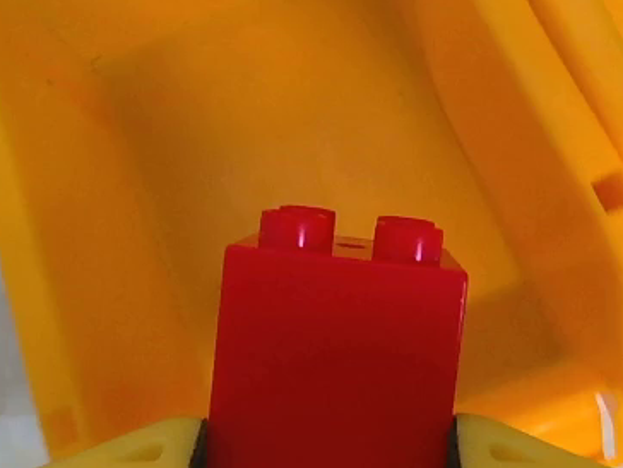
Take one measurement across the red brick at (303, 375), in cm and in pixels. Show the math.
Physical span ≈ 3.0 cm
Opposite edges: (214, 366), (453, 392)
Span in pixels = √((453 - 214)² + (392 - 366)²) = 240 px
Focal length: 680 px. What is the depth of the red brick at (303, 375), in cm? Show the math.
Distance = focal length · physical span / span in pixels = 680 · 3.0 / 240 = 8.5 cm
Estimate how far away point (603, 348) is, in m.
0.152
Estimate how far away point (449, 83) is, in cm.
19.5
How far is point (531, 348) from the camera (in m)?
0.192
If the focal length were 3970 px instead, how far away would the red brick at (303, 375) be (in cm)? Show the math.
Distance = focal length · physical span / span in pixels = 3970 · 3.0 / 240 = 49.6 cm
